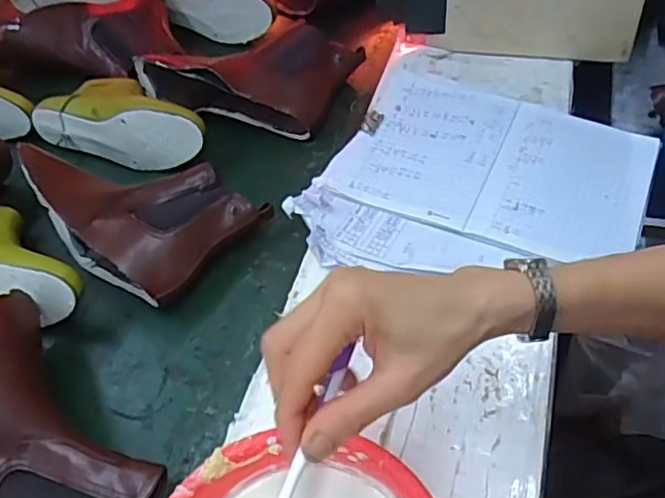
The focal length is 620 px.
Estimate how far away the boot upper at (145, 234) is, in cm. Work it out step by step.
Endpoints: (27, 183), (274, 211)
Actual span ≈ 26.7 cm
Span in pixels = √((274 − 27)² + (211 − 183)²) = 249 px
Depth = focal length × actual span ÷ span in pixels = 620 × 26.7 ÷ 249 = 66.5 cm
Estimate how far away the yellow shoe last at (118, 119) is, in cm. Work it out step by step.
Endpoints: (39, 102), (201, 151)
Actual span ≈ 21.4 cm
Span in pixels = √((201 − 39)² + (151 − 102)²) = 169 px
Depth = focal length × actual span ÷ span in pixels = 620 × 21.4 ÷ 169 = 78.5 cm
